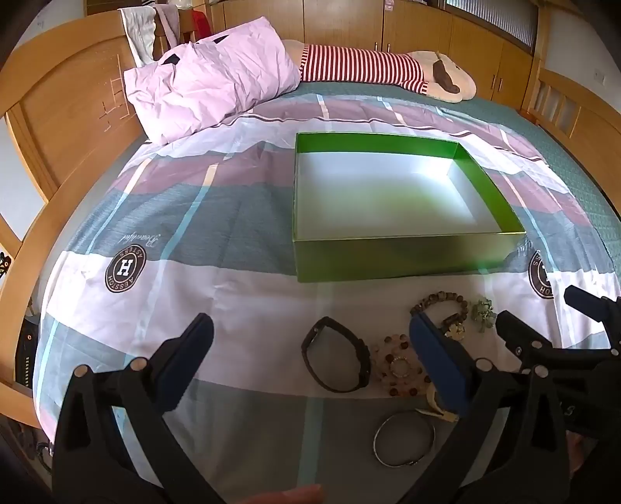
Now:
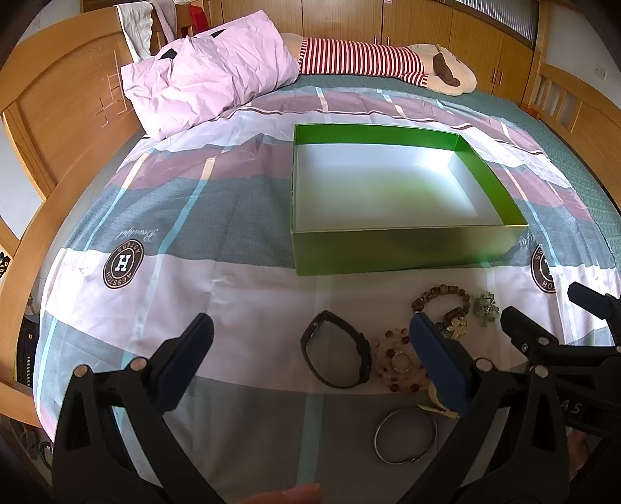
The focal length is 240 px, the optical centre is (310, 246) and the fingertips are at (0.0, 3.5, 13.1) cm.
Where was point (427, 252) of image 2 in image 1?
[427, 261]
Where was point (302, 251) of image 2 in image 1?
[303, 258]
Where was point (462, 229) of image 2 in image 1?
[461, 237]
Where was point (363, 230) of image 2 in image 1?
[364, 238]
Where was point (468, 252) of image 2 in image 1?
[466, 260]
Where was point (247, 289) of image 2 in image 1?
[249, 295]
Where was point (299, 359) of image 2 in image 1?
[300, 364]
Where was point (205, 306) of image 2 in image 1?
[208, 311]
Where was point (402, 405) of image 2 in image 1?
[400, 409]
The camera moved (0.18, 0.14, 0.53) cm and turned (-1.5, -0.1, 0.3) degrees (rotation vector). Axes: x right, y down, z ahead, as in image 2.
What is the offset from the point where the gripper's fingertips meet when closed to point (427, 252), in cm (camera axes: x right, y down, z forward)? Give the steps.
In image 1: (427, 261)
Lens distortion: small
With the camera's turn undone = (427, 261) rotated by (1.5, 0.1, -0.3) degrees = (427, 254)
Disparity in y = 254 - 252 = 2 px, too small to triangulate
Depth: about 22.4 cm
Right of the camera: about 11.9 cm
Down from the camera: about 0.6 cm
Offset = (right, down, depth) - fingertips = (11.9, 0.6, 22.4) - (0.0, 3.5, 13.1) = (11.9, -2.9, 9.3) cm
Between the fingers? no
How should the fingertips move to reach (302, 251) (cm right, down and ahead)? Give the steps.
In image 1: (303, 258)
Lens distortion: small
With the camera's turn undone = (303, 258) rotated by (1.5, 0.1, -0.3) degrees = (303, 252)
Disparity in x = 303 - 302 = 1 px, too small to triangulate
Depth: about 21.4 cm
Right of the camera = (x - centre x) * depth / focal length = (302 - 310) * 21.4 / 240 = -0.7 cm
Down from the camera = (y - centre y) * depth / focal length = (251 - 246) * 21.4 / 240 = 0.4 cm
Offset = (right, down, depth) - fingertips = (-0.7, 0.4, 21.4) - (0.0, 3.5, 13.1) = (-0.7, -3.1, 8.3) cm
Between the fingers? no
